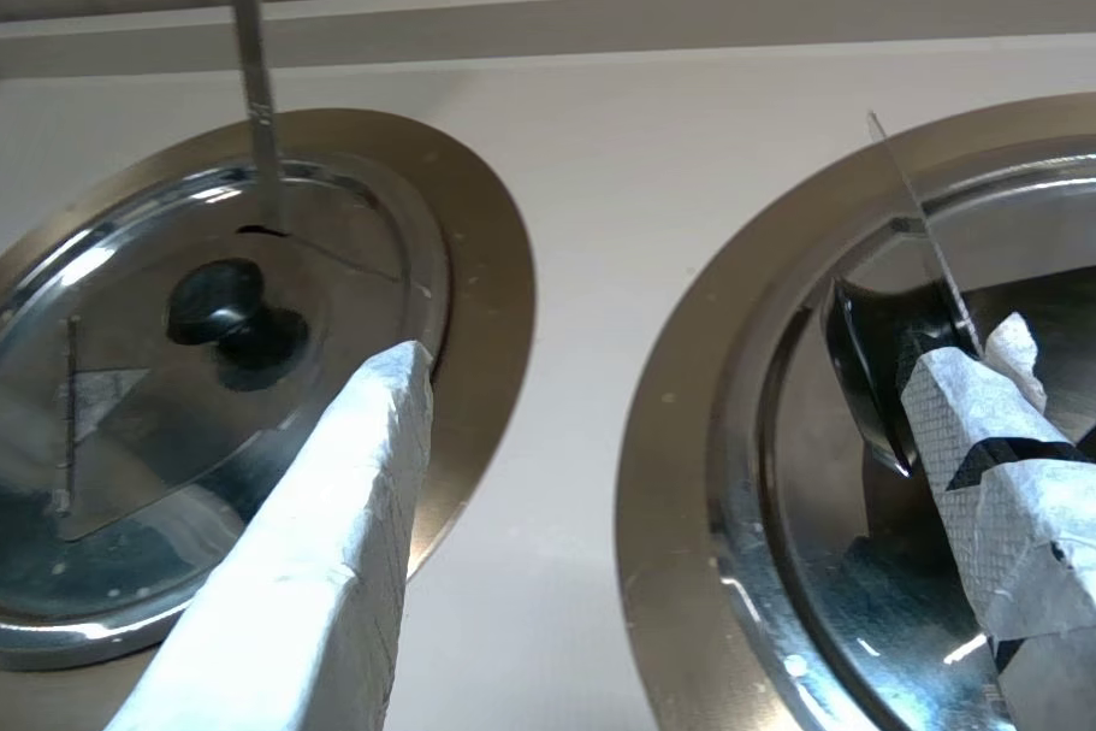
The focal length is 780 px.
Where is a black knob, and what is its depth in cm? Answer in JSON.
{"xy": [215, 310], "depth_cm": 29.2}
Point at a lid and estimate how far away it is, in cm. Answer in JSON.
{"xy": [119, 420], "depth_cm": 28.8}
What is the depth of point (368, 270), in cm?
31.1
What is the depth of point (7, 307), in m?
0.337
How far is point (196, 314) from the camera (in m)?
0.290
